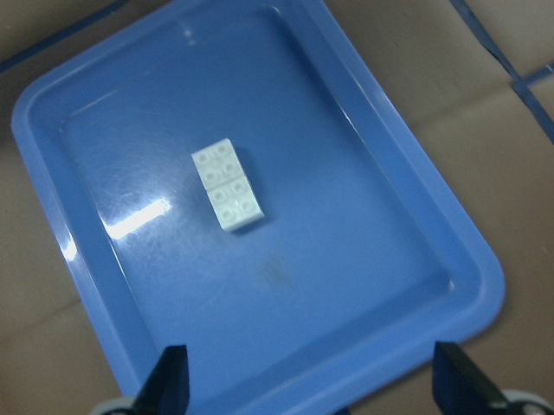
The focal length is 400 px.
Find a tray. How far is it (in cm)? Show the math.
Position in the image: (303, 309)
Edges: (83, 303), (404, 122)
Size in pixels = √((404 − 83)² + (303 − 122)²) = 369 px
Physical size ≈ 26.1 cm
Depth = focal length × physical size ÷ size in pixels = 400 × 26.1 ÷ 369 = 28.3 cm
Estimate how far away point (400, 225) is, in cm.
30.0
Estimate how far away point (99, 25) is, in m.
0.371
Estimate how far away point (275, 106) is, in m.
0.331
